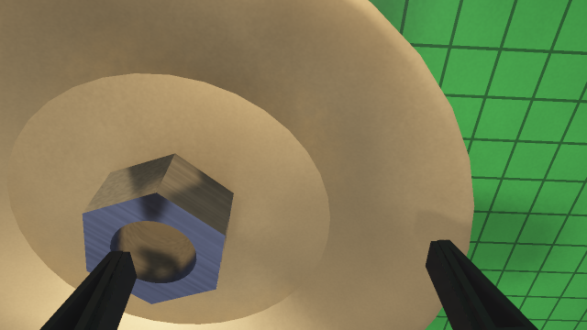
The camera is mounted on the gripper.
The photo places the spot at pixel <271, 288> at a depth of 155 millimeters.
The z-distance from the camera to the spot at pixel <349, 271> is 145 millimeters.
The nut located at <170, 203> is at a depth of 108 millimeters.
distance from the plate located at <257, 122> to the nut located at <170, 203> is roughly 33 millimeters
